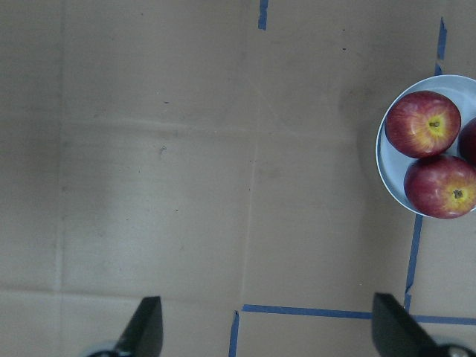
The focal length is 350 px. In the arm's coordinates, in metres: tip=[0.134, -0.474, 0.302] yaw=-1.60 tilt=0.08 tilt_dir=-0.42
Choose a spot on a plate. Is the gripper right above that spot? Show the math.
Plate: pixel (387, 170)
Going straight down, the gripper lands at: (242, 213)
Offset right in the picture ≈ 0.192 m
Offset up in the picture ≈ 0.053 m
Picture right, in the arm's axes = (cos(yaw), sin(yaw)) = (cos(-1.60), sin(-1.60)) = (-0.029, -1.000)
Picture up, in the arm's axes = (-sin(yaw), cos(yaw)) = (1.000, -0.029)
Move = offset right × picture right + offset up × picture up = 0.192 × (-0.029, -1.000) + 0.053 × (1.000, -0.029) = (0.047, -0.194) m
New position = tip + move = (0.134, -0.474) + (0.047, -0.194) = (0.181, -0.668) m
Distance to move = √(0.047² + (-0.194)²) = 0.200 m
Lined up (within 0.02 m)? 0.200 ≥ 0.02, so no
